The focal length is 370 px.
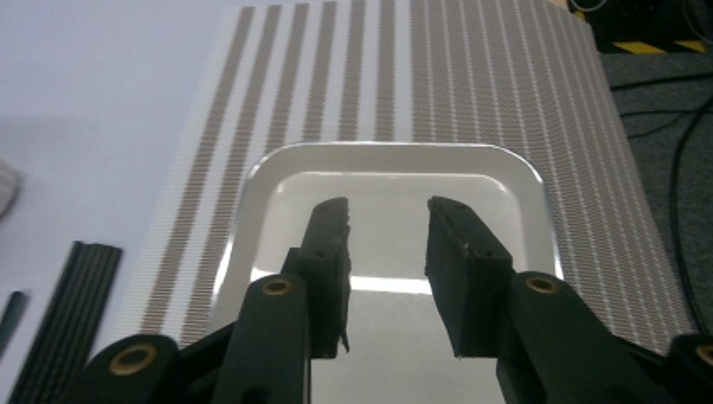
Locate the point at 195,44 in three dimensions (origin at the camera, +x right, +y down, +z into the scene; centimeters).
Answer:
(-12.4, -12.3, 28.2)

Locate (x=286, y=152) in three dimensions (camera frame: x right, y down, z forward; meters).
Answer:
(-0.038, -0.028, 0.203)

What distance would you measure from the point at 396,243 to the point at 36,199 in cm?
22.7

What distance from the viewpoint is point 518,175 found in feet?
0.604

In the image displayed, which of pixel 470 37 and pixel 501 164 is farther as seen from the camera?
pixel 470 37

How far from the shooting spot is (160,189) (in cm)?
22.1

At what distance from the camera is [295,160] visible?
207 mm

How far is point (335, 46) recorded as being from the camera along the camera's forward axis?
0.862 ft

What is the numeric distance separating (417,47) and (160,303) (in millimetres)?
224

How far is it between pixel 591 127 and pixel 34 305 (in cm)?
33.6

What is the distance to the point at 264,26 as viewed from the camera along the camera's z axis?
0.282 m

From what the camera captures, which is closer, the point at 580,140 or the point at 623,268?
the point at 623,268

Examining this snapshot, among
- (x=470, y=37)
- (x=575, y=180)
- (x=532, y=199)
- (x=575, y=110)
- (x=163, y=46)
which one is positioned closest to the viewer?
(x=532, y=199)

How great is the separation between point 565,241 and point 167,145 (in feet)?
0.790

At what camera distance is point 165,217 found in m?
0.211

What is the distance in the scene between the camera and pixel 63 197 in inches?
8.95

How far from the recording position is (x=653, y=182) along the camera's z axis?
2.935ft

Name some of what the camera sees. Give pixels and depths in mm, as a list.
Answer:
- square white plate (396,169): 208 mm
